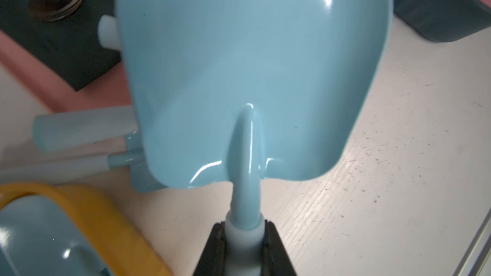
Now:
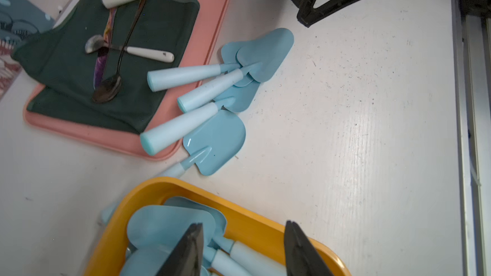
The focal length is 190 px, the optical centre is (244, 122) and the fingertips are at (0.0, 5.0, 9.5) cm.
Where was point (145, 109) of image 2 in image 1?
[94, 59]
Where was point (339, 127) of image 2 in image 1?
[322, 209]
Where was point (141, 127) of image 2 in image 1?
[78, 82]
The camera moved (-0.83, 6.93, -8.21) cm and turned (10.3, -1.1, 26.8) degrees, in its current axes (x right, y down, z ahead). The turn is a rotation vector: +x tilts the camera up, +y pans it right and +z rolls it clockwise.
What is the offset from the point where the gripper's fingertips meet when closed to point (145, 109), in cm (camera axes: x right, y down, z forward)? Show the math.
Same point in image 1: (94, 59)
Lens distortion: small
Corrected for the turn = (94, 59) rotated by (-10.3, 1.1, -26.8) degrees = (97, 165)
Shift in y = 165 - 109 = 56 px
Pixels from centre = 165 - 122 = 43 px
Depth = (focal length * move down - pixels from centre * move ahead) / shift = (190 * 6.93 - 43 * (-8.21)) / 56 = (1316.7 - (-353.03)) / 56 = 1669.73 / 56 = 29.8 cm
Right of the camera = (x - centre x) * depth / focal length = (145 - 244) * 29.8 / 190 = -15.5 cm
Down from the camera = (y - centre y) * depth / focal length = (109 - 122) * 29.8 / 190 = -2.0 cm
From the fingertips = (right, down, depth) - fingertips = (-15.5, -2.0, 29.8) - (0.0, 5.0, 9.5) = (-15.5, -7.0, 20.3) cm
Between the fingers? no
